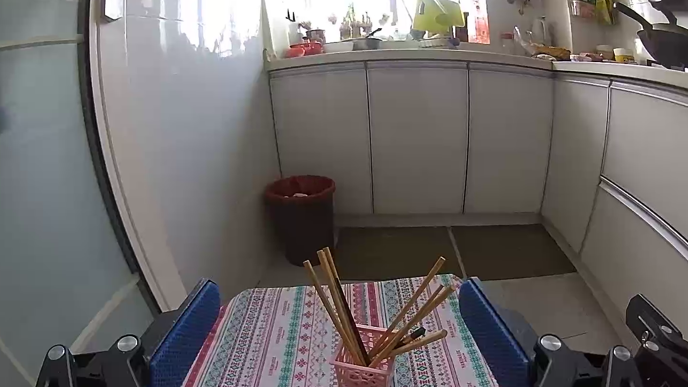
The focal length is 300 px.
[request] In camera-relative terms, what left/right, up/down and forward/back movement carries the small pink perforated holder at x=366, y=384 to the position of the red-rimmed dark bin at x=299, y=203?
(1) 0.174 metres to the left, 0.227 metres up, 0.677 metres forward
(2) 0.174 metres to the right, 0.227 metres down, 0.677 metres forward
(3) 0.174 metres to the left, 0.227 metres down, 0.677 metres forward
(4) 0.174 metres to the right, 0.227 metres up, 0.677 metres forward
[reply] (1)
[request] Is a gripper opening of 0.15 metres wide enough to fit around the red-rimmed dark bin at x=299, y=203?
(1) No
(2) Yes
[reply] (1)
